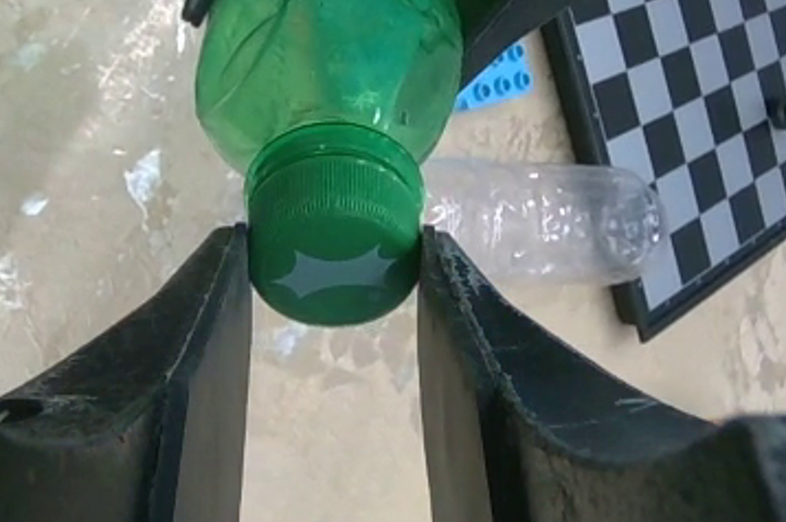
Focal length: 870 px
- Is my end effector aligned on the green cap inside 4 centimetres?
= Yes
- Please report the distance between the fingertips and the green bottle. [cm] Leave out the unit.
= 4
